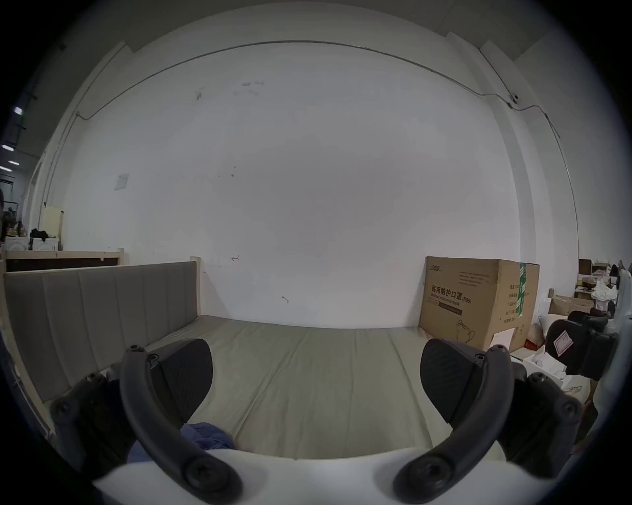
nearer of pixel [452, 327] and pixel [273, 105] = Pixel [452, 327]
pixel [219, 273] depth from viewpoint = 109.4cm
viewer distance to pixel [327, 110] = 111.8cm
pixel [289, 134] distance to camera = 111.0cm
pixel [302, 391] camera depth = 50.3cm
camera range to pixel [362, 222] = 113.1cm
